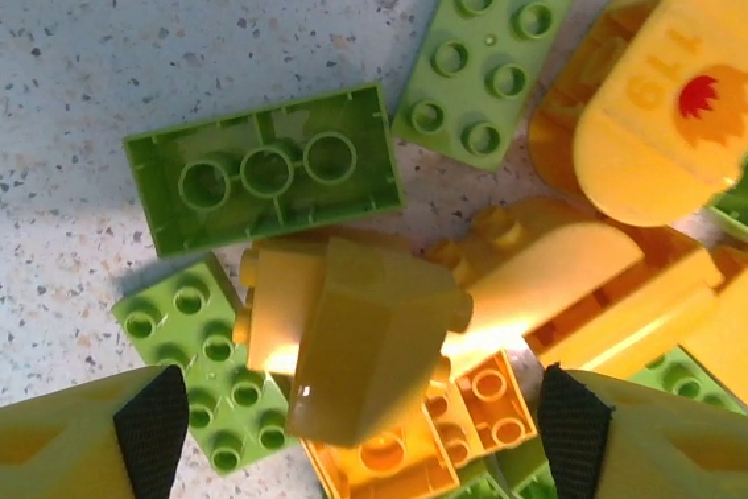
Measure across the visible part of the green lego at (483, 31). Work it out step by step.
Physical size ≈ 3.1 cm
Edge pixels: (436, 11), (545, 58)
Apparent size = sqrt((545 - 436)^2 + (58 - 11)^2) = 119 px
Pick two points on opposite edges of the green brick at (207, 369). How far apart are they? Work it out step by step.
Physical size ≈ 6.2 cm
Edge pixels: (163, 281), (254, 461)
Apparent size = sqrt((254 - 163)^2 + (461 - 281)^2) = 202 px
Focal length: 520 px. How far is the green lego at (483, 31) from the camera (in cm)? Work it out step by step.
Depth = focal length * physical size / apparent size = 520 * 3.1 / 119 = 13.5 cm
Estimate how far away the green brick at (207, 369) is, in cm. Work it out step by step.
Depth = focal length * physical size / apparent size = 520 * 6.2 / 202 = 16.0 cm
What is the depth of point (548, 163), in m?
0.14
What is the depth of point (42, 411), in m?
0.07
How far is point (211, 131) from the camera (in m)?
0.13
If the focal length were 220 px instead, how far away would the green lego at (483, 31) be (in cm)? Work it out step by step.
Depth = focal length * physical size / apparent size = 220 * 3.1 / 119 = 5.7 cm
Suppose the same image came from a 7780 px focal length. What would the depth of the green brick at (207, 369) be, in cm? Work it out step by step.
Depth = focal length * physical size / apparent size = 7780 * 6.2 / 202 = 238.8 cm
